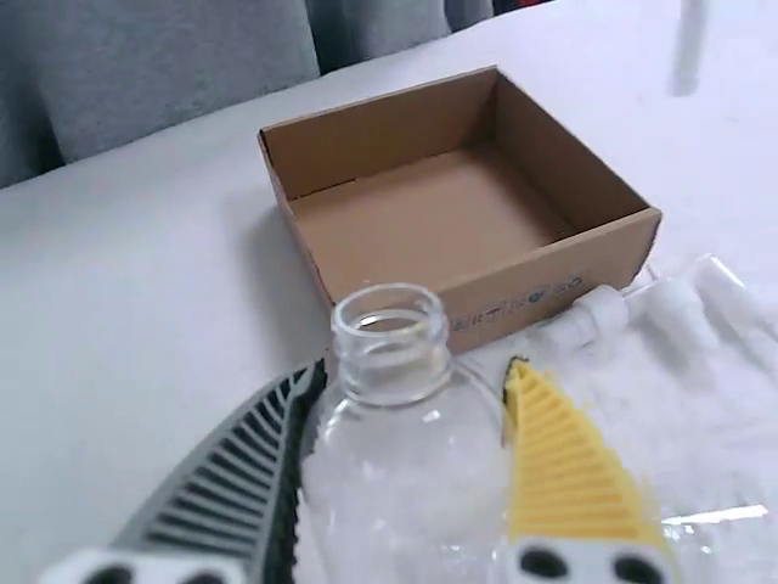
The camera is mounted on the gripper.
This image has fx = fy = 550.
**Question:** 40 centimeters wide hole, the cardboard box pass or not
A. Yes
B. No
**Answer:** A. Yes

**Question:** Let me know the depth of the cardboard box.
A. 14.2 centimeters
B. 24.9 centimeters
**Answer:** B. 24.9 centimeters

